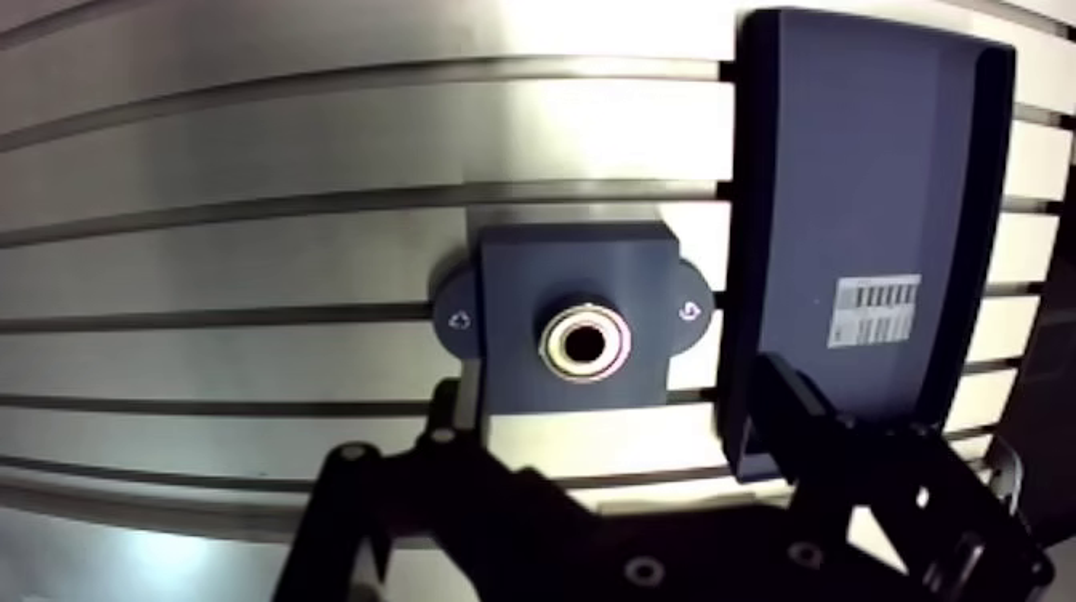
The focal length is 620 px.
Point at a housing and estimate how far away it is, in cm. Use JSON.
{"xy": [574, 264], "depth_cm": 22.7}
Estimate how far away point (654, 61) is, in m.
0.23
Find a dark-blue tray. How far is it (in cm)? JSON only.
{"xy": [865, 175], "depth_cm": 23.2}
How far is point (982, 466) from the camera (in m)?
0.31
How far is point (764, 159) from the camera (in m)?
0.21
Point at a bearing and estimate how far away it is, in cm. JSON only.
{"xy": [582, 343], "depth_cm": 23.7}
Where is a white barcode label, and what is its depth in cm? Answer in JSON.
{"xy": [881, 309], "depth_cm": 25.9}
